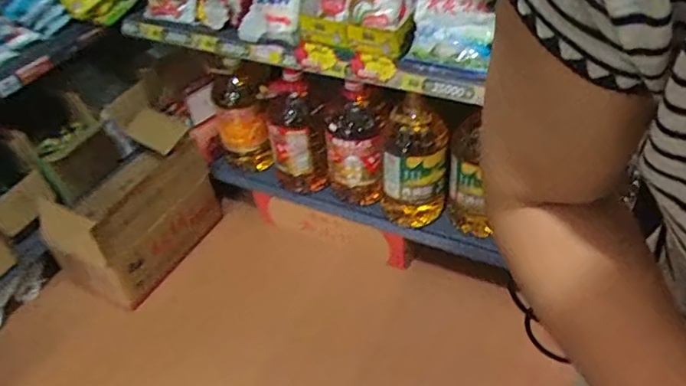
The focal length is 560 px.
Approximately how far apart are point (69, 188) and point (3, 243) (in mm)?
208

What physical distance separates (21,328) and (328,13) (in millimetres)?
1221

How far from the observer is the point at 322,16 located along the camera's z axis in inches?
48.78

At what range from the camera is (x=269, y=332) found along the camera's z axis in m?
1.504

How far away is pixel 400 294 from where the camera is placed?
1.435 meters

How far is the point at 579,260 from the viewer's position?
1.076ft

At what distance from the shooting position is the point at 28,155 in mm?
1505

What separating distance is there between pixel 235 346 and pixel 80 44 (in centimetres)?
94.4

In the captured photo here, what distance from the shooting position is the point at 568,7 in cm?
22.5

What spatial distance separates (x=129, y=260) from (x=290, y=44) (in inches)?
27.46

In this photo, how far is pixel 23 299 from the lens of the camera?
1.563 metres

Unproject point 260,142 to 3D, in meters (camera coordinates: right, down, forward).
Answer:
(-0.226, -0.140, 1.544)

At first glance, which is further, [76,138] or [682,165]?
[76,138]

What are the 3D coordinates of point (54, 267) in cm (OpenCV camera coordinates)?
(-81.5, 21.1, 159.2)

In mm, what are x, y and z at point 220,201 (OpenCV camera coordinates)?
(-376, 25, 1721)

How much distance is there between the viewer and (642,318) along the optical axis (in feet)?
1.014

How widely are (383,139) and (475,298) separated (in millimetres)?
450

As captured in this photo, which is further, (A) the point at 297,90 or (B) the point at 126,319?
(B) the point at 126,319

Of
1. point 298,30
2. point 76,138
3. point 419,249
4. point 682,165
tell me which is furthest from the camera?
point 76,138

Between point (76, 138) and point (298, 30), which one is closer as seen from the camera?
point (298, 30)

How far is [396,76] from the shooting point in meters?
1.167

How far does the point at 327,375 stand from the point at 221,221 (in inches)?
23.23

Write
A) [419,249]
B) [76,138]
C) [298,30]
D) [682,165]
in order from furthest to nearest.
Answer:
[76,138], [419,249], [298,30], [682,165]
